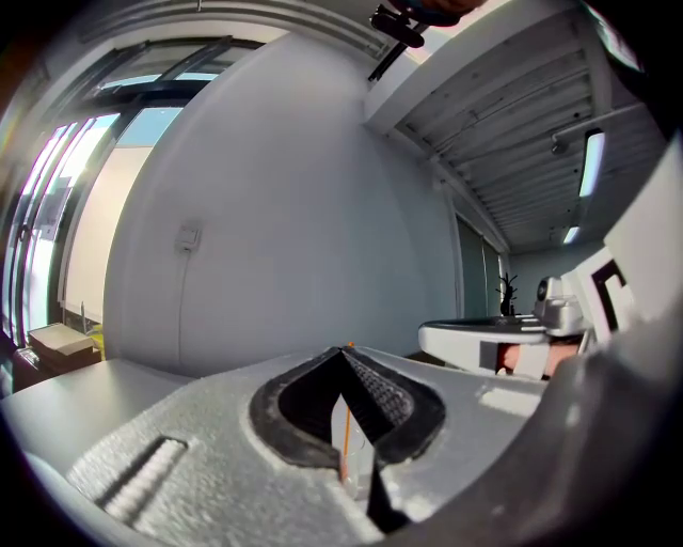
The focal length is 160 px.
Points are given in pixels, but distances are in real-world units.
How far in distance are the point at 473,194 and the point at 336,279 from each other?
7.999ft

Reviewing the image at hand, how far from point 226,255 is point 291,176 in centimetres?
47.5

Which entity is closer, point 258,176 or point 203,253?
point 203,253

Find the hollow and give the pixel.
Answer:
[347, 428]

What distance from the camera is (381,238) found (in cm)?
92.2

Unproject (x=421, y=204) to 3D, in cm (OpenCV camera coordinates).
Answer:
(64.9, -55.3, 119.3)

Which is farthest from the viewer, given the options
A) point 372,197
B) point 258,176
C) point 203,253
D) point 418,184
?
point 418,184

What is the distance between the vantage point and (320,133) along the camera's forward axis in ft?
2.653

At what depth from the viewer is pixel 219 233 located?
1.750 ft

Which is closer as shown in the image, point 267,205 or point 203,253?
point 203,253

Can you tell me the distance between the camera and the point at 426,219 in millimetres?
1202

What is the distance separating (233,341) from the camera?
51.6cm

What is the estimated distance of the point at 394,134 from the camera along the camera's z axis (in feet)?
3.598

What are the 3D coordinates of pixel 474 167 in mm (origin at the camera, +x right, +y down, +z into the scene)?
(1622, -1284, 1434)

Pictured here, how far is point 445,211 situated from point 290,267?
5.271 feet

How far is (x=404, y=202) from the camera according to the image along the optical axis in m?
1.085

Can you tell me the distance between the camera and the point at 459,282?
52.94 inches

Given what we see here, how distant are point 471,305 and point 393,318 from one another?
5.885 ft
